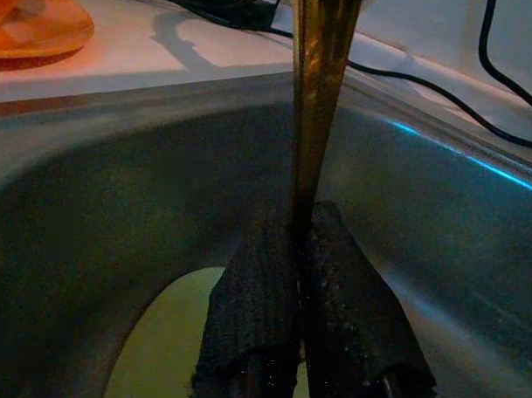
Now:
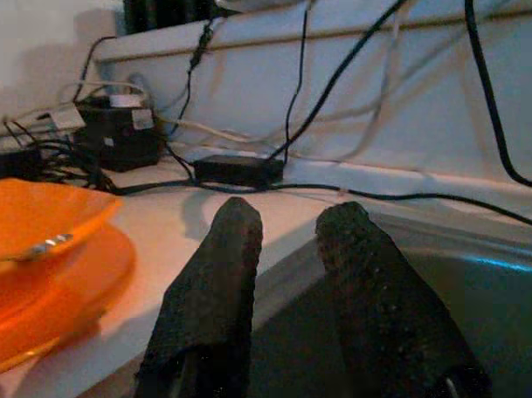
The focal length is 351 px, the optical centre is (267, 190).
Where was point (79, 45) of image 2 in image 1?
out of view
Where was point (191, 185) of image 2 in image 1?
[174, 2]
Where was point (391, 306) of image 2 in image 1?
on the gripper
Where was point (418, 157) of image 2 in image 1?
[409, 34]
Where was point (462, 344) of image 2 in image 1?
on the gripper
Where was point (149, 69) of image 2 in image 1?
out of view
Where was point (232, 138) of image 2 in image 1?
out of view
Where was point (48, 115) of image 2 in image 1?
out of view
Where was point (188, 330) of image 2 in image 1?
on the gripper
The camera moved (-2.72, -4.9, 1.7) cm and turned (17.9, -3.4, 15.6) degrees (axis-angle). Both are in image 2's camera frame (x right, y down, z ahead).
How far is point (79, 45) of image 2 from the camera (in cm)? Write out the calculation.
In image 1: out of view, so can't triangulate
Depth by eye: about 69.8 cm
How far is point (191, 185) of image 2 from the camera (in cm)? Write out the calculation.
In image 1: (174, 2)
Lens distortion: small
With the camera's turn undone = (174, 2) rotated by (-17.9, 3.4, -15.6) degrees = (176, 152)
Disparity in y = 152 - 185 = -33 px
Pixels from centre = 152 - 190 = -38 px
Depth = (focal length * move down - pixels from centre * move ahead) / disparity = (351 * (-4.9) - (-38) * 1.7) / (-33) = (-1719.9 - (-64.6)) / (-33) = -1655.3 / (-33) = 50.2 cm
